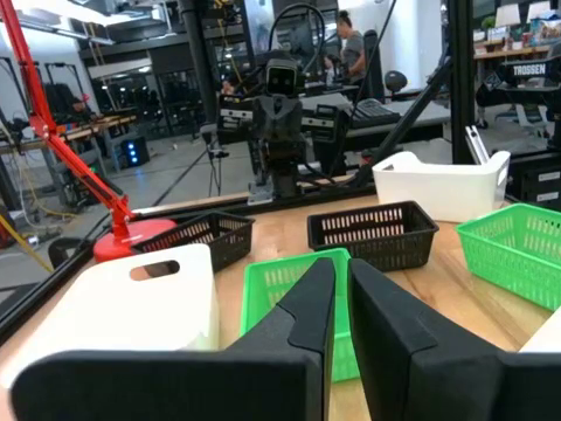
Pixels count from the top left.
Tell me the along-axis distance from the gripper's tips to the black basket @ <394, 241>.
32.0 centimeters

How far should the end effector advance along its axis to be level with the green basket @ <516, 259>?
23.7 centimeters

From the jaws, how far left or right is the black basket @ <394, 241>?
9.9 centimeters to the right

